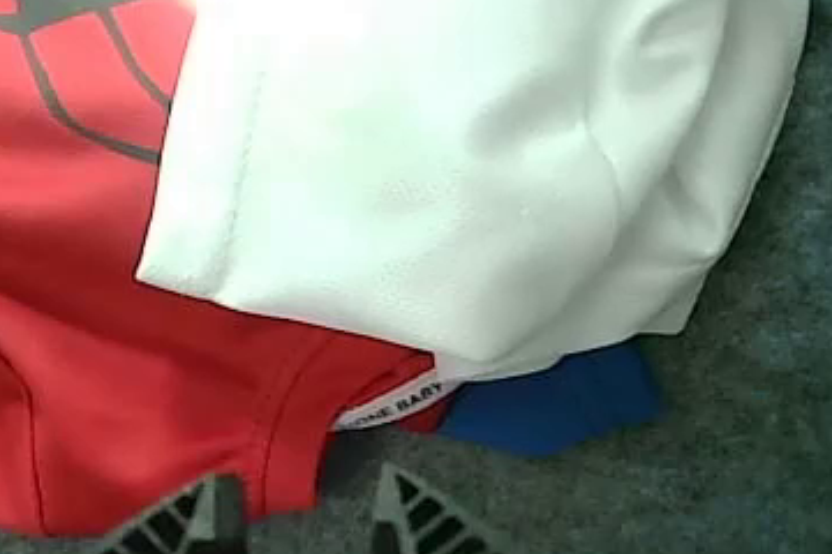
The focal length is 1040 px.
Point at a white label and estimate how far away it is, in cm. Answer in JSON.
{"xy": [412, 398], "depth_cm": 24.5}
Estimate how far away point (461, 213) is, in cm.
19.7
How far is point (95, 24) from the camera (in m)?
0.237
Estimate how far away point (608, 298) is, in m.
0.224
